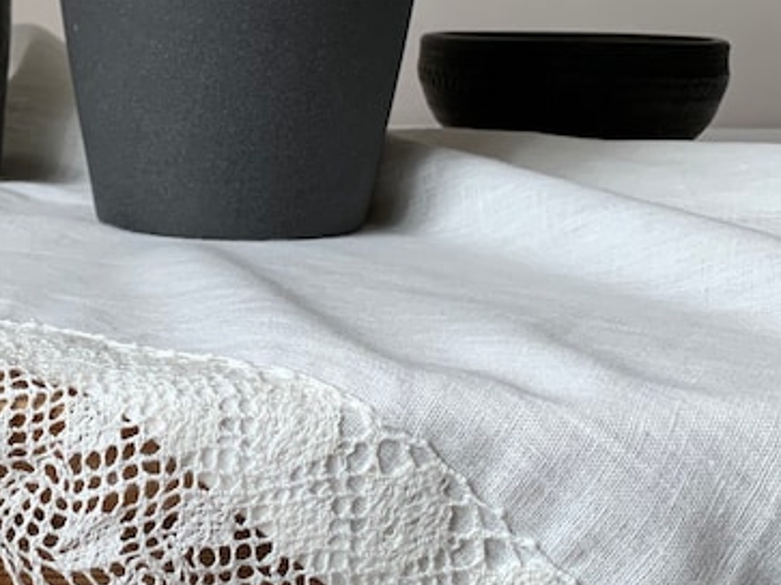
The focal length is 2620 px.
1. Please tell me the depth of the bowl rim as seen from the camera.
1.27m
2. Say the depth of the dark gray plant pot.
1.00m
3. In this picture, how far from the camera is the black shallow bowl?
1.25m
